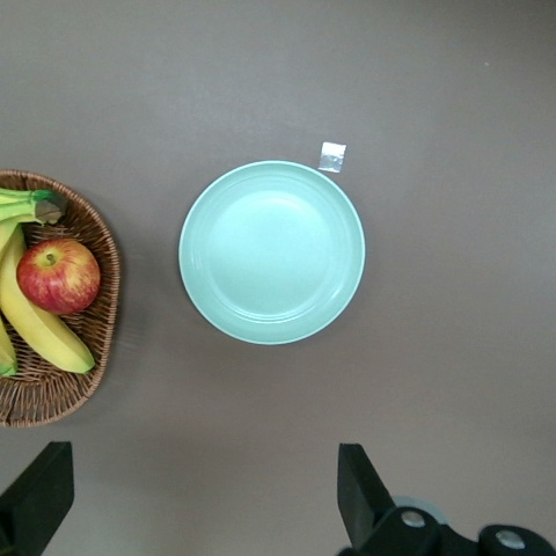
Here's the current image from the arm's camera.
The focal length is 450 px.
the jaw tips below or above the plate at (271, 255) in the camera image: below
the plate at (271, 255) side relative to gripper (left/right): right
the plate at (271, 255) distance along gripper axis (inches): 13
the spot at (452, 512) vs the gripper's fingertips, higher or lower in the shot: lower
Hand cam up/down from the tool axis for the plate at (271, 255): up
